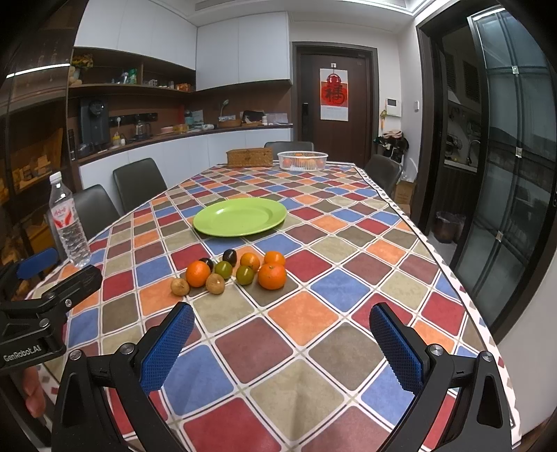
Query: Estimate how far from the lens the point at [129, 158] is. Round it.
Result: roughly 105 cm
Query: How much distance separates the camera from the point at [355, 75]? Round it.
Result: roughly 192 cm
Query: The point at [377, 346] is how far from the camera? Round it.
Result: roughly 21 cm
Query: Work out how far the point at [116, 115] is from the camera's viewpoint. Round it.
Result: roughly 116 cm
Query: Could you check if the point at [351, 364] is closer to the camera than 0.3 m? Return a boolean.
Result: true
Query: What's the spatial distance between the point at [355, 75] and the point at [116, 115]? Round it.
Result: roughly 256 cm
